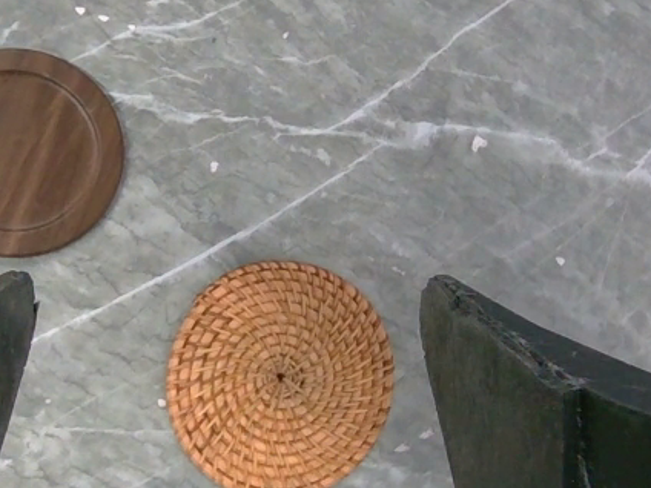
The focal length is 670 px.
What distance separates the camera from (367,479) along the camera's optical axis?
1.058 feet

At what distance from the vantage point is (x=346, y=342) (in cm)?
31.6

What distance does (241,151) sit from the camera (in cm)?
31.0

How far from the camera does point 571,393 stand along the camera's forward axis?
0.276ft

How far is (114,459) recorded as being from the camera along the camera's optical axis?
281 millimetres

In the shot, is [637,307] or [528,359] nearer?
[528,359]

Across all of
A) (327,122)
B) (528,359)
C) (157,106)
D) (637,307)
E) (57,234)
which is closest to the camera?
(528,359)

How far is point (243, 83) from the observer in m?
0.31

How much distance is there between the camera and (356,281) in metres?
0.33

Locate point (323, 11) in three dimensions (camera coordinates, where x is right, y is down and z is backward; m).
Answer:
(-0.002, -0.116, -0.329)

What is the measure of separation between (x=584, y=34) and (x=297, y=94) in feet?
0.58

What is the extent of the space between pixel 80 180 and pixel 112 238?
2.9 cm

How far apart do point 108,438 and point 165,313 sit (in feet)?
0.19

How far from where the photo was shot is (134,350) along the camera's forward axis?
0.29m

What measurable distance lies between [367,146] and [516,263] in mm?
100

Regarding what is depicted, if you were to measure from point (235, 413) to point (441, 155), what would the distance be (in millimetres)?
164

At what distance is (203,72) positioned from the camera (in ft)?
1.00

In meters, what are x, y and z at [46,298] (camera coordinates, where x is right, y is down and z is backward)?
(-0.119, 0.023, -0.275)

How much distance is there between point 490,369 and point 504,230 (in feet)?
0.85

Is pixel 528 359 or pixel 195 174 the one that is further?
pixel 195 174

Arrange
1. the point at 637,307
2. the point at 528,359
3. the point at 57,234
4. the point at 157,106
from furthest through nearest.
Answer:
1. the point at 637,307
2. the point at 157,106
3. the point at 57,234
4. the point at 528,359

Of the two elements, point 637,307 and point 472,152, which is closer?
point 472,152

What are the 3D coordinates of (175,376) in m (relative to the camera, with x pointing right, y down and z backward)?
(-0.066, 0.058, -0.289)
